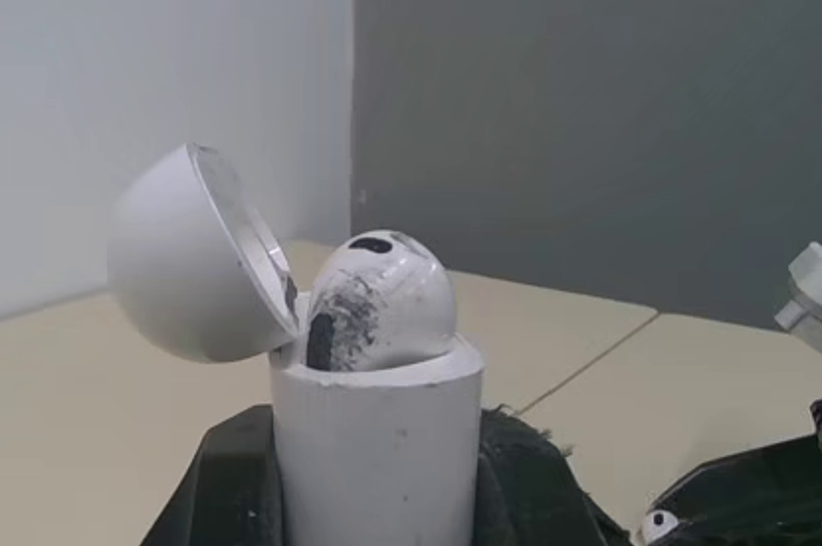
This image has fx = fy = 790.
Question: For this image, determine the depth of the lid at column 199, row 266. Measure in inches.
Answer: It's 2.7 inches away.

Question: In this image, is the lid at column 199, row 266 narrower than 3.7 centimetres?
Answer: Yes

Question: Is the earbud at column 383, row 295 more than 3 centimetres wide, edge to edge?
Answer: No

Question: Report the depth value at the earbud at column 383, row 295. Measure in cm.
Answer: Close to 7.2 centimetres.

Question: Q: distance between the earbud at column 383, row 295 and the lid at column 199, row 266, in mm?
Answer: Just about 17 millimetres.

